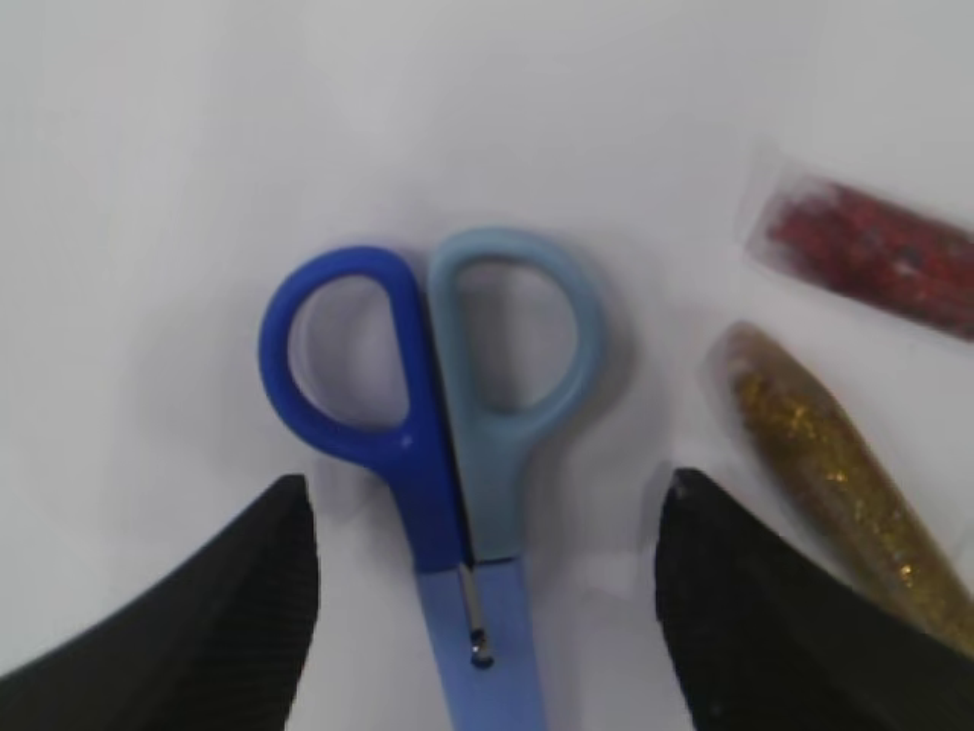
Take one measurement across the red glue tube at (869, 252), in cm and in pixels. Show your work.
Real size ≈ 1.4 cm
Opposite edges: (853, 298), (889, 201)
Apparent size = √((889 − 853)² + (298 − 201)²) = 103 px
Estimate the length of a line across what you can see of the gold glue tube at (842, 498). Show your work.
Real size ≈ 1.4 cm
Opposite edges: (807, 523), (884, 469)
Apparent size = √((884 − 807)² + (523 − 469)²) = 94 px
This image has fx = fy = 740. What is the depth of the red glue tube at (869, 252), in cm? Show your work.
Depth = focal length × real size / apparent size = 740 × 1.4 / 103 = 10.1 cm
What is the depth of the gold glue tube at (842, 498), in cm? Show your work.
Depth = focal length × real size / apparent size = 740 × 1.4 / 94 = 11.0 cm
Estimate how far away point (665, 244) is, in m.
0.115
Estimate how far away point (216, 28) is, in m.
0.110
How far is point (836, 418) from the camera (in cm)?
11.2
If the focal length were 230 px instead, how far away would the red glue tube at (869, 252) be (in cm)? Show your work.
Depth = focal length × real size / apparent size = 230 × 1.4 / 103 = 3.1 cm
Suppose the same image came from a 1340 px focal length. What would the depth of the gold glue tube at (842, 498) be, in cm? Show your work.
Depth = focal length × real size / apparent size = 1340 × 1.4 / 94 = 20.0 cm
